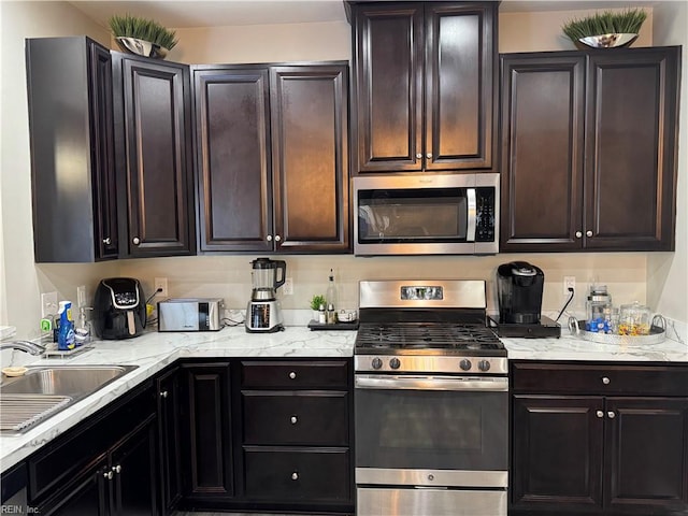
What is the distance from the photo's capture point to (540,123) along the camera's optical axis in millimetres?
2465

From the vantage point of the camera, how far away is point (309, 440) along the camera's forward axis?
238 cm

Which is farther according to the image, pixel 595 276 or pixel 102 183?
pixel 595 276

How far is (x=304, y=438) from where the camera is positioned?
2.38 m

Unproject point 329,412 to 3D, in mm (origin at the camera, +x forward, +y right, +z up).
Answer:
(2363, -73, -773)

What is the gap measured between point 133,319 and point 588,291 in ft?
8.63

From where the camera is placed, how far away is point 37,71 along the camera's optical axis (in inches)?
86.1

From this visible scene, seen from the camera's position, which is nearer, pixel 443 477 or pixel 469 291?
pixel 443 477

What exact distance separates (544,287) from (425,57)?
1504mm

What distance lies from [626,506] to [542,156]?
1.76 m

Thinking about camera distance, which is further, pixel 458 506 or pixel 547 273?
pixel 547 273

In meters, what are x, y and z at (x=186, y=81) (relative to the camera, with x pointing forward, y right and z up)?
(2.58, -0.86, 0.97)

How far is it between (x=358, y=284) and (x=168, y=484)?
4.80 ft

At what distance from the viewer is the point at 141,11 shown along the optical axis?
2.66 metres

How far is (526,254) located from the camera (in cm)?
283

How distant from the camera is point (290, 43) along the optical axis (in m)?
2.88

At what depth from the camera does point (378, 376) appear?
2.26 m

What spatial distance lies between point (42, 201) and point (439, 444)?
7.23ft

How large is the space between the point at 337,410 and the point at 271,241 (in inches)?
38.2

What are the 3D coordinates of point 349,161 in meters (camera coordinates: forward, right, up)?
(2.56, 0.03, 0.52)

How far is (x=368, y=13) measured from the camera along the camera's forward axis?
2459mm
